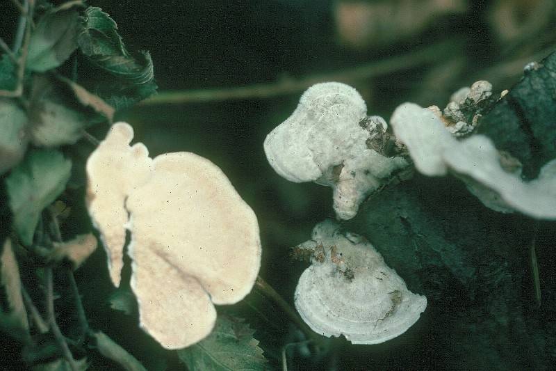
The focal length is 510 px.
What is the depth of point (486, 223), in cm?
16.5
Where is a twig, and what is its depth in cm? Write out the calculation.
Pixel: (306, 81)
Endpoints: (139, 103), (459, 44)
Span in pixels = √((459 − 139)² + (103 − 44)²) = 325 px
True span ≈ 14.0 cm
Distance = focal length × true span / span in pixels = 510 × 14.0 / 325 = 22.0 cm
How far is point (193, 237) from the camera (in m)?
0.17
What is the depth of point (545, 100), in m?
0.15
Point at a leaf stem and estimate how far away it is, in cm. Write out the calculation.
Pixel: (535, 264)
Endpoints: (534, 221), (537, 306)
Span in pixels = √((537 − 534)² + (306 − 221)²) = 85 px
True span ≈ 2.8 cm
Distance = focal length × true span / span in pixels = 510 × 2.8 / 85 = 16.8 cm
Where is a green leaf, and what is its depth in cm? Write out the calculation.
Pixel: (114, 62)
Endpoints: (84, 12), (137, 101)
Span in pixels = √((137 − 84)² + (101 − 12)²) = 104 px
True span ≈ 3.5 cm
Distance = focal length × true span / span in pixels = 510 × 3.5 / 104 = 17.2 cm
